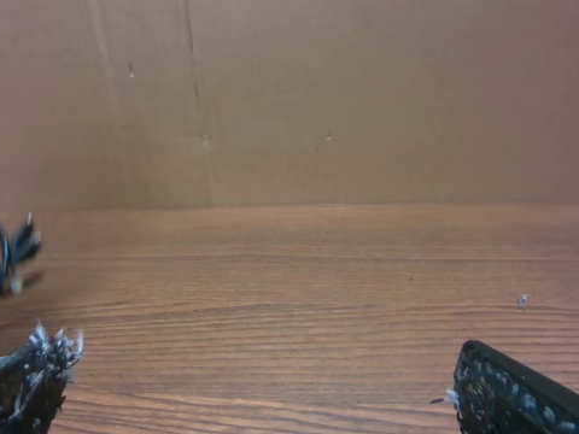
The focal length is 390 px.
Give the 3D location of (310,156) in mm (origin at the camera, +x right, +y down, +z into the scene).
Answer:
(32, -94, 610)

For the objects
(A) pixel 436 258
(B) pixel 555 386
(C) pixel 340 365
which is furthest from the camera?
(A) pixel 436 258

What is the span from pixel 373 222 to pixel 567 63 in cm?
32.7

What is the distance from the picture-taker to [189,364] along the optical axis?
33.9 cm

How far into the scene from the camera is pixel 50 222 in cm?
63.0

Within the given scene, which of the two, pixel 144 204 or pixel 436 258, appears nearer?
pixel 436 258

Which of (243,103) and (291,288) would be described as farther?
(243,103)

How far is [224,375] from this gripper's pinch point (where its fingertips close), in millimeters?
259

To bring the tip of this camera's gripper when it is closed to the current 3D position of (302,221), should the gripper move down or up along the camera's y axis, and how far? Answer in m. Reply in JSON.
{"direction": "up", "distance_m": 0.028}

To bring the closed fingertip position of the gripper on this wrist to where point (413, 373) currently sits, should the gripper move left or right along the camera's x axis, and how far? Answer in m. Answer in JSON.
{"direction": "right", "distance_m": 0.106}

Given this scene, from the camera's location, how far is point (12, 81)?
1.933ft

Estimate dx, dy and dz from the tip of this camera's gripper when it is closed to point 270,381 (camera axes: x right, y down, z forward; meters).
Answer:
(-0.010, 0.101, 0.226)

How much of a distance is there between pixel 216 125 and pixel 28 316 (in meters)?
0.358

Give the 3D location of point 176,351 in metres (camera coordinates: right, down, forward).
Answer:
(-0.104, 0.124, 0.355)

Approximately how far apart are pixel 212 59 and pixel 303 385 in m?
0.454

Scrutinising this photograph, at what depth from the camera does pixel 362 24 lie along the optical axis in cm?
52.9

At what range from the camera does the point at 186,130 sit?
60.6cm

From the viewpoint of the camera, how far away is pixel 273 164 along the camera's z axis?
62.0 centimetres

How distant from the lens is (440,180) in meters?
0.613

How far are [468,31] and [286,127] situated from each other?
272 mm

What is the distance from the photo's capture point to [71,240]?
0.566 metres

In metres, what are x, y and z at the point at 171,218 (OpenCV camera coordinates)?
(-0.190, 0.003, 0.620)

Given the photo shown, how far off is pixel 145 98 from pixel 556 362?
0.592 metres

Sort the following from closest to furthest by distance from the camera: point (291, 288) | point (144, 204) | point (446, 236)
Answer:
point (291, 288) → point (446, 236) → point (144, 204)

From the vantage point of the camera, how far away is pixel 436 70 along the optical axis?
21.58 inches

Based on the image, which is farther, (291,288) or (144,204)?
(144,204)

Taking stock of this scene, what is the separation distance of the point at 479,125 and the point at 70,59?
61.4 centimetres
